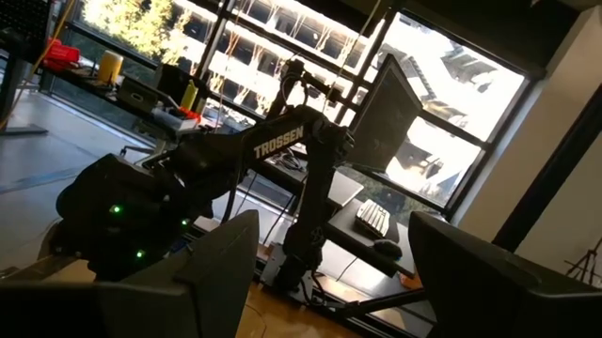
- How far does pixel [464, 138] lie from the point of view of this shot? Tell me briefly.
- Measured from the camera, pixel [464, 138] is 3.36 metres away.
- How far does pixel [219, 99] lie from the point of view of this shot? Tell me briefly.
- Measured from the camera, pixel [219, 99] is 3.43 metres away.
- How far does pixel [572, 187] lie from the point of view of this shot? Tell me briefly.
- Measured from the camera, pixel [572, 187] is 2.96 metres away.
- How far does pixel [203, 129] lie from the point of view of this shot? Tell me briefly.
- Measured from the camera, pixel [203, 129] is 2.39 metres away.
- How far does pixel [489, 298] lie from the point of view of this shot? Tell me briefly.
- Measured from the camera, pixel [489, 298] is 0.06 metres away.
